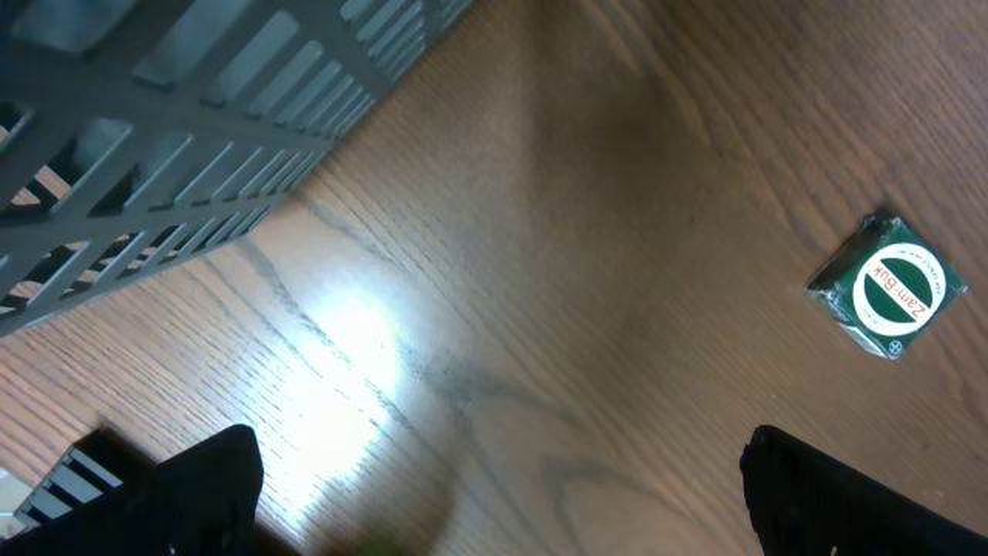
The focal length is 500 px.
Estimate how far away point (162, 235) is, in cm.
16.9
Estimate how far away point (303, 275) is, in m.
0.310
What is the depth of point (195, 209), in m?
0.170
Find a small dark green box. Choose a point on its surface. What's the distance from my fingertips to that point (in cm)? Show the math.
Where the fingertips would meet: at (493, 456), depth ≈ 9.5 cm
Small dark green box: at (883, 286), depth ≈ 29.8 cm
Ahead = object depth − fingertip depth = 29.8 − 9.5 = 20.3 cm
Right of the fingertips ≈ 23.3 cm
Down from the fingertips ≈ -2.9 cm
Distance = √(ahead² + right² + down²) = √(20.3² + 23.3² + (-2.9)²) = 31.0 cm
